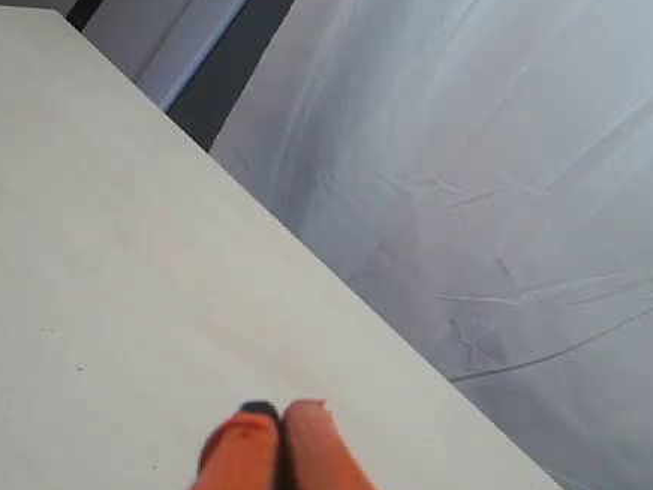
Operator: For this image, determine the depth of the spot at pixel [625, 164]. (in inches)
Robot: 31 inches
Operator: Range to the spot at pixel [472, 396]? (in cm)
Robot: 90 centimeters
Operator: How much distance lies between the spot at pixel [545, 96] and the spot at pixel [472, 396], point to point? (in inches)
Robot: 14 inches
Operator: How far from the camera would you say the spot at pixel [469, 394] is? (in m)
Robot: 0.90 meters
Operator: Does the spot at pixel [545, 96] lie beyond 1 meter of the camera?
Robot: No
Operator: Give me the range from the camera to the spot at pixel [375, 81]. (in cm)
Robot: 84 centimeters
